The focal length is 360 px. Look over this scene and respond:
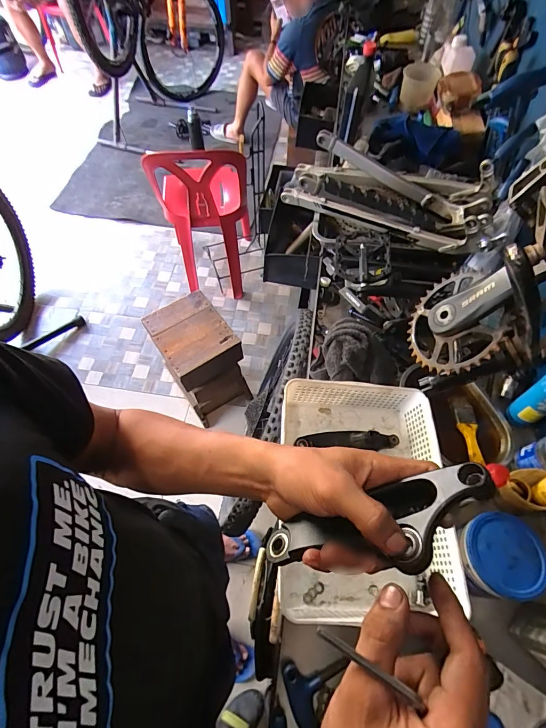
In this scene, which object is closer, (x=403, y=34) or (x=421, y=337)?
(x=421, y=337)

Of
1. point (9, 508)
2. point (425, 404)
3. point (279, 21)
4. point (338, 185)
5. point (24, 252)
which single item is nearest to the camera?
point (9, 508)

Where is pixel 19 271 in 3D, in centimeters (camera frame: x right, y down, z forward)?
(-129.5, -47.3, 182.2)

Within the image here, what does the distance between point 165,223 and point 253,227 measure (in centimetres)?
54.9

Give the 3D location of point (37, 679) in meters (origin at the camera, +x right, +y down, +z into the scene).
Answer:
(-0.124, 0.166, 0.187)

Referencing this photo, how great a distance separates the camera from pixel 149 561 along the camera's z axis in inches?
15.17

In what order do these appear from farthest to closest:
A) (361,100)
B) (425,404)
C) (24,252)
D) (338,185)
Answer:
(24,252), (361,100), (338,185), (425,404)

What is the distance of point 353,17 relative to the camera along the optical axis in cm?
148.8

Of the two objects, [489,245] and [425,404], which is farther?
[489,245]

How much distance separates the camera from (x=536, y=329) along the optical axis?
36.3 cm

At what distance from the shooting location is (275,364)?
140.6cm

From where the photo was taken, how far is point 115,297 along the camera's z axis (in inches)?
73.33

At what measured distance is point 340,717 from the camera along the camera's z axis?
203mm

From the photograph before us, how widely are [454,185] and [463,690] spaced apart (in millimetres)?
872

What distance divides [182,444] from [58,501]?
0.134 meters

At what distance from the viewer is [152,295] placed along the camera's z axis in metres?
1.863

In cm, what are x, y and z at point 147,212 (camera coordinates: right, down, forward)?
(-75.4, -91.1, 213.9)

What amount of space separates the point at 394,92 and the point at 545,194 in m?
1.223

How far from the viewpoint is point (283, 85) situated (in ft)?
6.808

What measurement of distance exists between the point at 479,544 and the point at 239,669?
3.377 feet

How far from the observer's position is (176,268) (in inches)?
76.76

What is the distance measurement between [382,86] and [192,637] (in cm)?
155.2

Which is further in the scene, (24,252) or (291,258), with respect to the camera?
(24,252)
